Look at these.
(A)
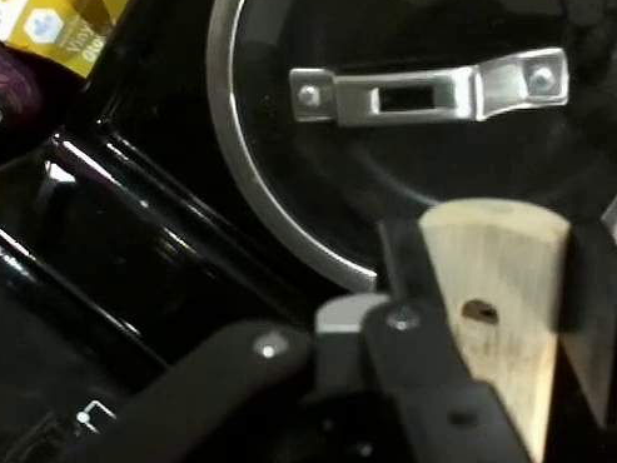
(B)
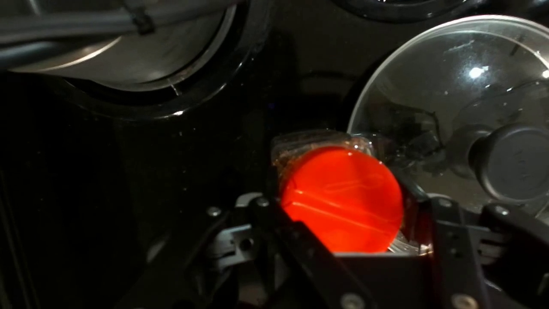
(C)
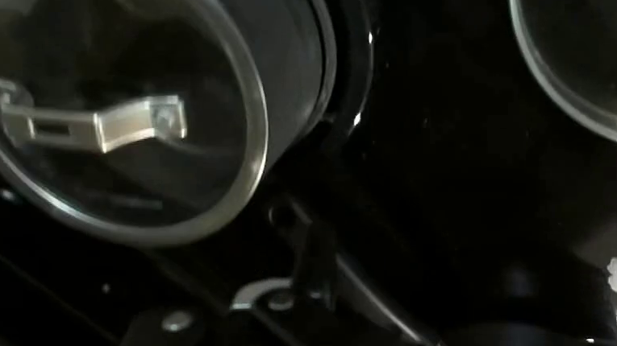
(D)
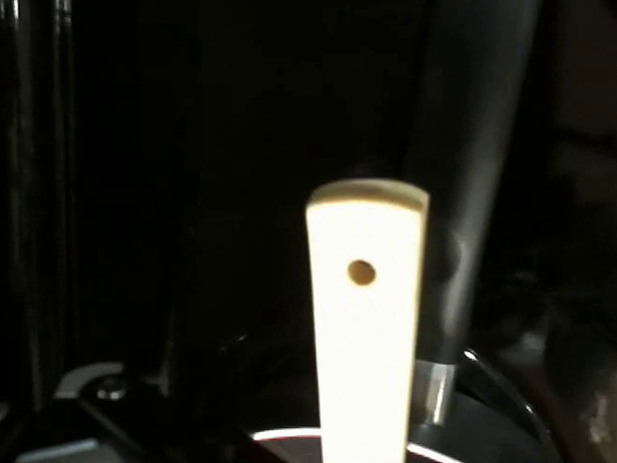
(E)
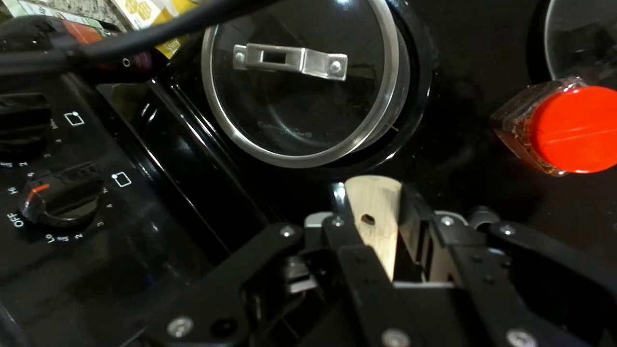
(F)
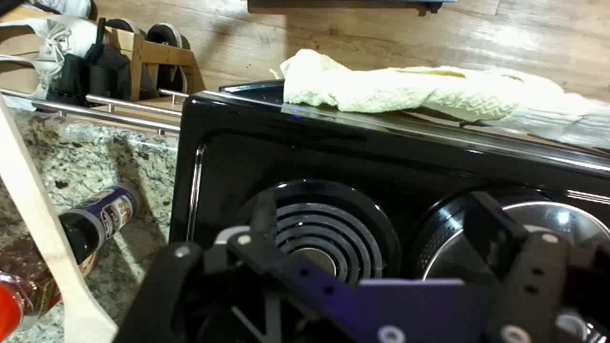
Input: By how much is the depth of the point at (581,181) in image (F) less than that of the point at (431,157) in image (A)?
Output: 10.0 centimetres
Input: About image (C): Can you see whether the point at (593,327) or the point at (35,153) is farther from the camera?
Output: The point at (593,327)
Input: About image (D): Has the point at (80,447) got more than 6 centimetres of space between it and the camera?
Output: Yes
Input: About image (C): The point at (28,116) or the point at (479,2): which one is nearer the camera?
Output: The point at (28,116)
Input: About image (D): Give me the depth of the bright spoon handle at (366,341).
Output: 17.4 centimetres
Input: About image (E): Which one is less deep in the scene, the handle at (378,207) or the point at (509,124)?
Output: The handle at (378,207)
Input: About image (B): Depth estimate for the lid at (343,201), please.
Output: 14.1 centimetres
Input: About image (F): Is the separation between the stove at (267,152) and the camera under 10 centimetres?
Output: No
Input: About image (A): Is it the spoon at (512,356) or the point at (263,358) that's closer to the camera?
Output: The point at (263,358)
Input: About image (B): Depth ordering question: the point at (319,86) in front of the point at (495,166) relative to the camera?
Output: No
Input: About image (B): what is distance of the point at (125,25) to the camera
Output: 14.9 centimetres
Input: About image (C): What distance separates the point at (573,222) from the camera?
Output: 40.4 centimetres
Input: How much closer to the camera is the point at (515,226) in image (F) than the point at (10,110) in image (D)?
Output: 18.9 centimetres
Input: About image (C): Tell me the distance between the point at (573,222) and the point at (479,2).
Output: 17.1 centimetres
